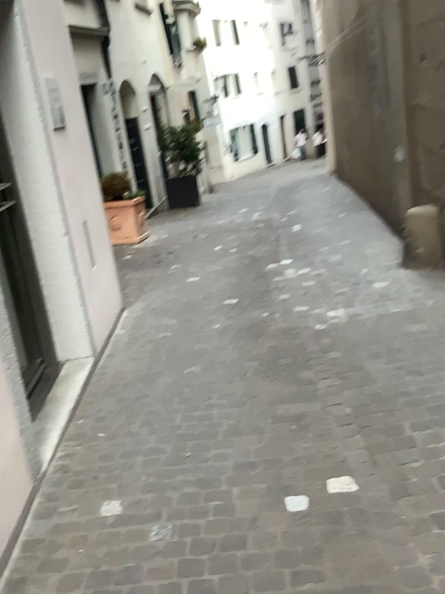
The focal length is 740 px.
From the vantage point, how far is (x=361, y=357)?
158 inches

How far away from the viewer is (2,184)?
408 cm

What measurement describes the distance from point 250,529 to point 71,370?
6.33ft

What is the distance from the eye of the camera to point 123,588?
2.33 meters

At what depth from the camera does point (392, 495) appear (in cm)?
267

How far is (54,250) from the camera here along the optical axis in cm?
420

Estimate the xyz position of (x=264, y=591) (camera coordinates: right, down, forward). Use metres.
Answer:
(0.13, 0.88, 2.25)

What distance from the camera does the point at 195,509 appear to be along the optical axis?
2726 millimetres

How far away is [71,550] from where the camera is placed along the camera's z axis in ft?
8.39

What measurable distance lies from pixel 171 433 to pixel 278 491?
2.47 feet

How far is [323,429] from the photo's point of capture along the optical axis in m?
3.26

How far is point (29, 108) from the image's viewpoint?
4.06m

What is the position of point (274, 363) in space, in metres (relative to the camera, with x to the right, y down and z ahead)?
(0.29, 0.37, 4.08)

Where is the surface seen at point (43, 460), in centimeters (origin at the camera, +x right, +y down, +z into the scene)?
(-77, 70, 316)
